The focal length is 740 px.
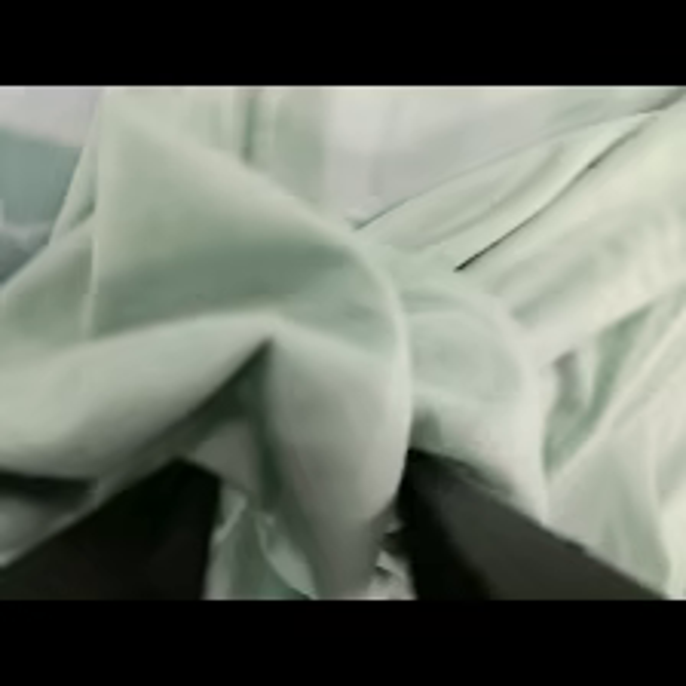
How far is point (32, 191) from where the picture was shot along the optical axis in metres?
0.16

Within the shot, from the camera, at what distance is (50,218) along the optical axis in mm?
162

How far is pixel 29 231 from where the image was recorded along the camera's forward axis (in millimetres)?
161

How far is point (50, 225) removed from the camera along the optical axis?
163mm

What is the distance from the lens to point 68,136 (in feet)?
0.53

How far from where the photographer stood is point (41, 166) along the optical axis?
159 millimetres

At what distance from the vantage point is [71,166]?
162 millimetres

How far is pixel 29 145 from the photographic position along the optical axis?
0.16m

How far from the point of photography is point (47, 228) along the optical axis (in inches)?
6.40
